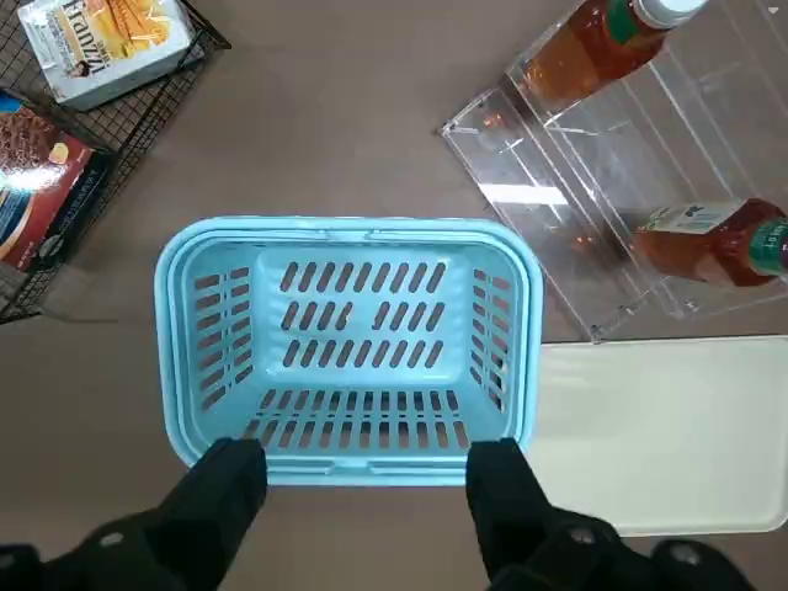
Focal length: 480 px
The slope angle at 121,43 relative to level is 5 deg.
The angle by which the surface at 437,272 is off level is 2 deg.
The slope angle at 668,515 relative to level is 1 deg.
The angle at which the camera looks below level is 81 deg.
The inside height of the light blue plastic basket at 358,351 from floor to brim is 179 millimetres.
